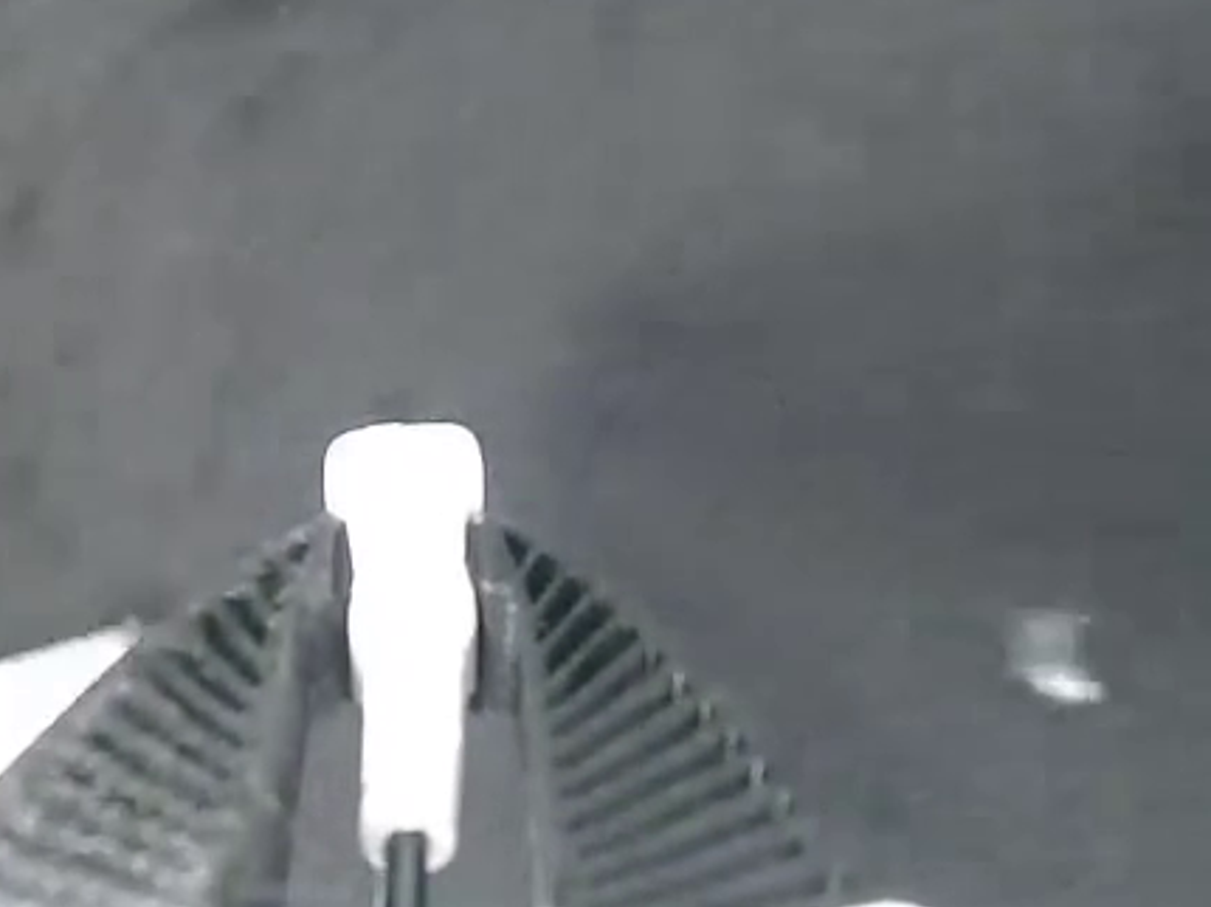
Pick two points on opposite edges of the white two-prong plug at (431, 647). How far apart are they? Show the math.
True span ≈ 1.2 cm
Endpoints: (350, 647), (477, 647)
Span in the image = 477 - 350 = 127 px
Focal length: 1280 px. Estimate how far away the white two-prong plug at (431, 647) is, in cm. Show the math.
Distance from the camera = focal length * true span / span in the image = 1280 * 1.2 / 127 = 12.1 cm
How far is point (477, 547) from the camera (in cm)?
12.7
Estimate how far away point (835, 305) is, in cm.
15.7
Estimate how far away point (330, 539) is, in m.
0.123
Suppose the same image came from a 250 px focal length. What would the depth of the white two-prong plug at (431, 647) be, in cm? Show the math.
Distance from the camera = focal length * true span / span in the image = 250 * 1.2 / 127 = 2.4 cm
